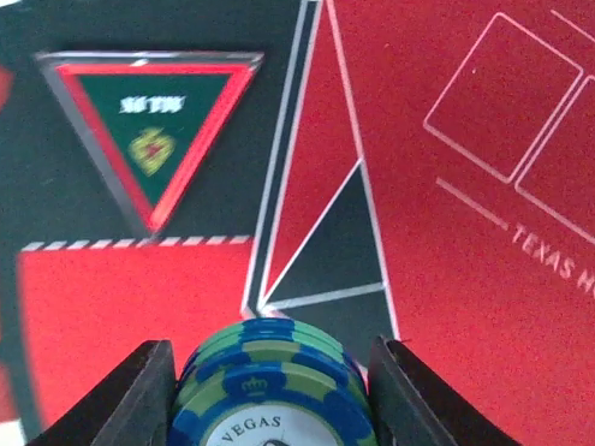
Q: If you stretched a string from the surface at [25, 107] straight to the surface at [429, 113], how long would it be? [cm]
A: 13.4cm
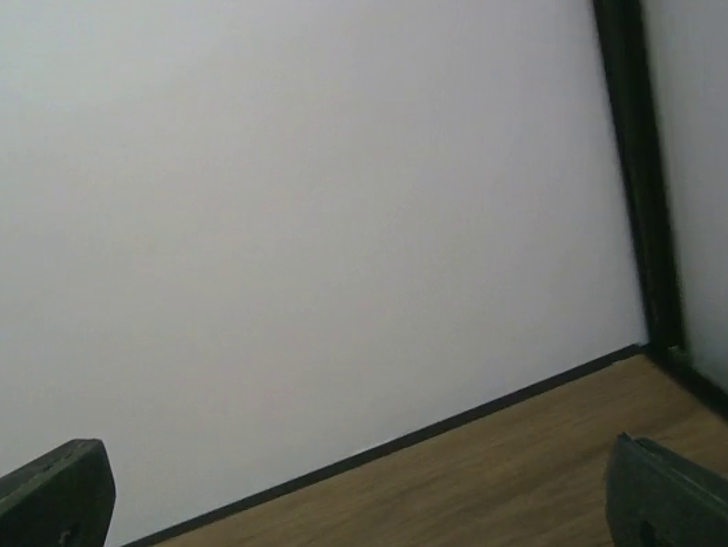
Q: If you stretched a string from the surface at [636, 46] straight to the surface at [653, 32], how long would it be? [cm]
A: 1.4cm
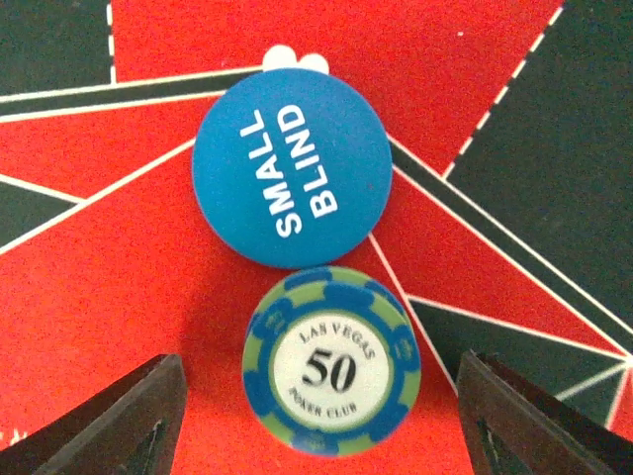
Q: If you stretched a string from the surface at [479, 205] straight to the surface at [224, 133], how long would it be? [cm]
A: 6.5cm
